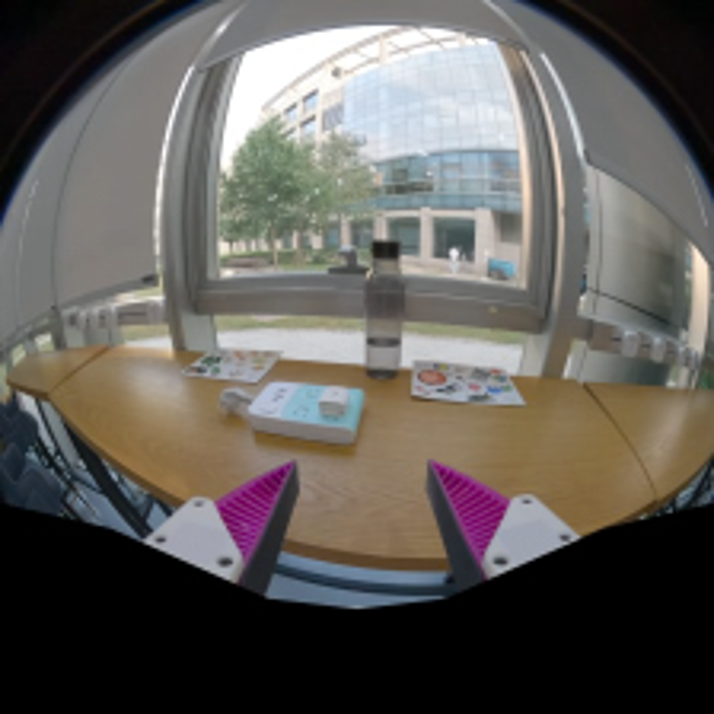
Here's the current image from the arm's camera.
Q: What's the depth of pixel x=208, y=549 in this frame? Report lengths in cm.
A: 6.3 centimetres
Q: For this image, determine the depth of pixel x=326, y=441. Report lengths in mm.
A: 362 millimetres
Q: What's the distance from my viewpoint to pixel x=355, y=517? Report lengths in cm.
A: 25.2 centimetres
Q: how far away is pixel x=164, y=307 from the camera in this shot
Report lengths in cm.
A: 65.1 centimetres
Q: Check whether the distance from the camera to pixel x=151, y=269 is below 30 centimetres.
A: nope
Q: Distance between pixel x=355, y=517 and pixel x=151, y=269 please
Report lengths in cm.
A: 76.7 centimetres
